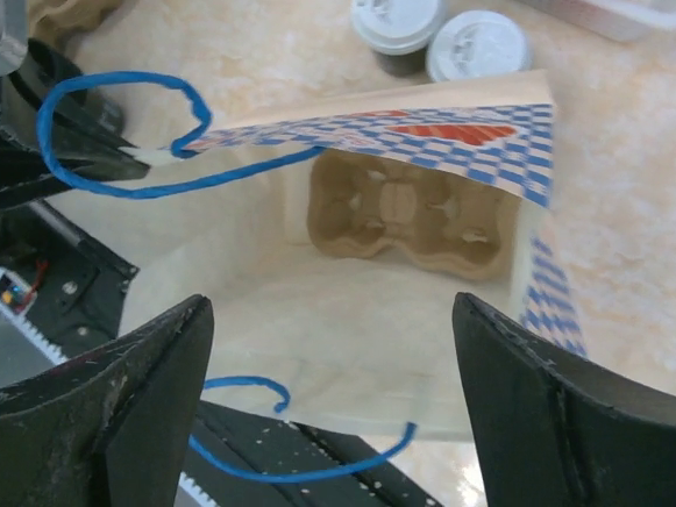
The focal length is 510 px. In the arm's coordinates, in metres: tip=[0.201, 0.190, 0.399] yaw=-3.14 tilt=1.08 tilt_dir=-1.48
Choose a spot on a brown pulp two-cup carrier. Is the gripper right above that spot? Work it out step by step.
Brown pulp two-cup carrier: pixel (399, 211)
Where the gripper would land: (398, 324)
Offset right in the picture ≈ 0.006 m
Offset up in the picture ≈ 0.104 m
Picture right, in the arm's axes = (cos(yaw), sin(yaw)) = (cos(-3.14), sin(-3.14)) = (-1.000, -0.002)
Picture up, in the arm's axes = (-sin(yaw), cos(yaw)) = (0.002, -1.000)
Move = offset right × picture right + offset up × picture up = 0.006 × (-1.000, -0.002) + 0.104 × (0.002, -1.000) = (-0.006, -0.104) m
Goal = tip + move = (0.201, 0.190) + (-0.006, -0.104) = (0.195, 0.086) m
Length of the move = √((-0.006)² + (-0.104)²) = 0.104 m
Lined up (within 0.02 m)? 0.104 ≥ 0.02, so no
